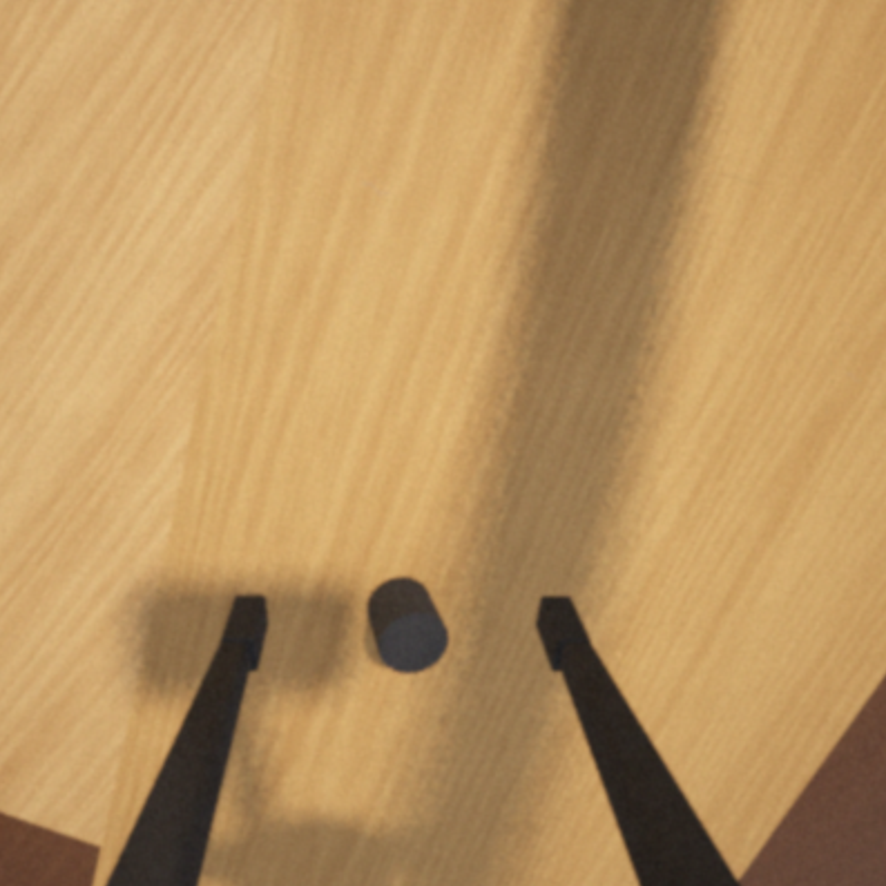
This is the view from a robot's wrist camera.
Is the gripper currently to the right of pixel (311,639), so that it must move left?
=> yes
